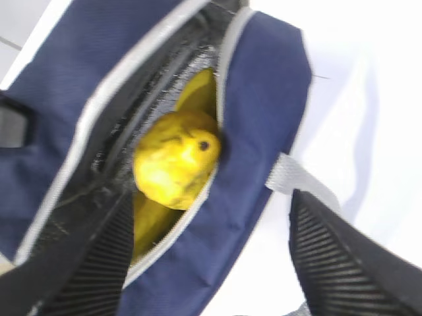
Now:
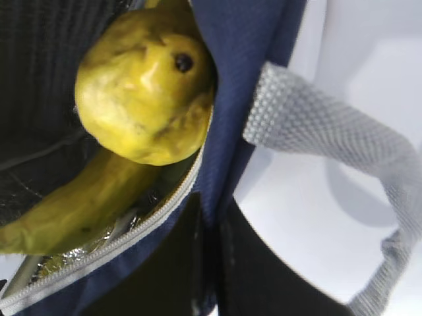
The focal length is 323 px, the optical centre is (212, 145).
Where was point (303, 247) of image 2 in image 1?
[277, 285]
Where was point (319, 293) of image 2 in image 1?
on the gripper
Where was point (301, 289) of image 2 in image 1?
on the gripper
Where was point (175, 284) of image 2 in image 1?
on the gripper
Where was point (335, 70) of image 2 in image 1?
[299, 154]
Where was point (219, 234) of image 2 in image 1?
on the gripper
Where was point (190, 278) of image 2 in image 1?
on the gripper
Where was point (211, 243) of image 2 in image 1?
on the gripper
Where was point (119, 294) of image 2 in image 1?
on the gripper
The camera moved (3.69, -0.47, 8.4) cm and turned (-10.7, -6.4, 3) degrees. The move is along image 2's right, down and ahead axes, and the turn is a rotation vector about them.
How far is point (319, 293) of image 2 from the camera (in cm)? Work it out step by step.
In image 1: it moves with the camera, so can't triangulate
Estimated depth ≈ 6.3 cm
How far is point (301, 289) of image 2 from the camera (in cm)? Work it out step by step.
In image 1: it moves with the camera, so can't triangulate
Estimated depth ≈ 6.4 cm
